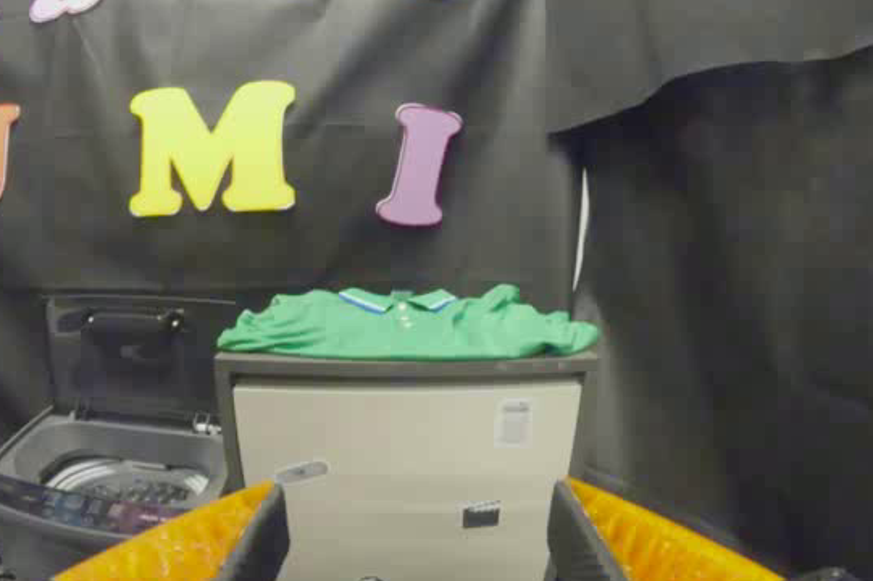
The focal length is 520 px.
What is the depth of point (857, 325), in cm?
45.3
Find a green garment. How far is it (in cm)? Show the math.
Location: (362, 326)
Edge pixels: (227, 330), (569, 319)
Apparent size = sqrt((569 - 227)^2 + (330 - 319)^2) = 342 px
Actual size: about 39.6 cm
Distance = focal length * actual size / apparent size = 520 * 39.6 / 342 = 60.2 cm
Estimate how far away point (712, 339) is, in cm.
71.9
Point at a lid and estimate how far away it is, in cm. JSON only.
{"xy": [133, 342], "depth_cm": 72.1}
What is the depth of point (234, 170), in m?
1.007
